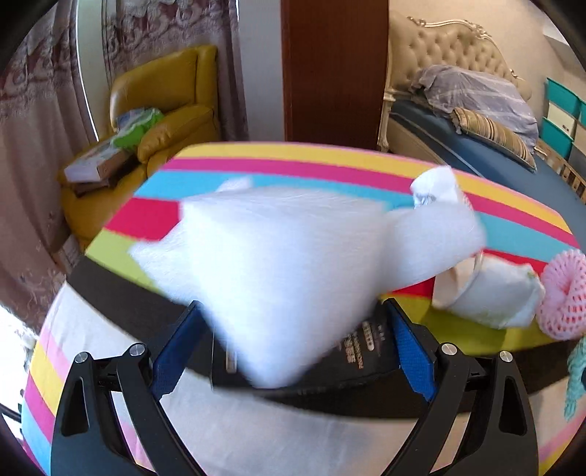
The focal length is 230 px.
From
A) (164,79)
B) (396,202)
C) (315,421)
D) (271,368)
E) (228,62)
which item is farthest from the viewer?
(228,62)

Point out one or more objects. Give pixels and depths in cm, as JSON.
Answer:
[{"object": "black box", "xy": [358, 351], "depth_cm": 8.8}]

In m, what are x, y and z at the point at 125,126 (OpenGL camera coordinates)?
(-0.870, 0.588, -0.802)

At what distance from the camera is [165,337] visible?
0.074m

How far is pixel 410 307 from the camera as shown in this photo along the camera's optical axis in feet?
0.460

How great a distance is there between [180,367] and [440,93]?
1.655m

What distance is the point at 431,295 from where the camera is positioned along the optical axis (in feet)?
0.474

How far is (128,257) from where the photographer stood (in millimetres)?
182

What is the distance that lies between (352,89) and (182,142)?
0.688m

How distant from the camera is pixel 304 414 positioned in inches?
3.88

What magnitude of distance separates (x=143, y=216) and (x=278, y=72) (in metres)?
1.212

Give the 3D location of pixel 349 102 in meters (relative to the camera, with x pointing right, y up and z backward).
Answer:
(0.145, 0.366, -0.501)

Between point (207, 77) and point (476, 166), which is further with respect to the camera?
point (207, 77)

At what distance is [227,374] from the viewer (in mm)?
79

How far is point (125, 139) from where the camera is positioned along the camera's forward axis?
0.750 meters

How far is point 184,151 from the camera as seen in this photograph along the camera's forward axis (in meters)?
0.346

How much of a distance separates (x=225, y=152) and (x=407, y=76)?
1.706 meters

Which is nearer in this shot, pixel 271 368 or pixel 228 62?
pixel 271 368
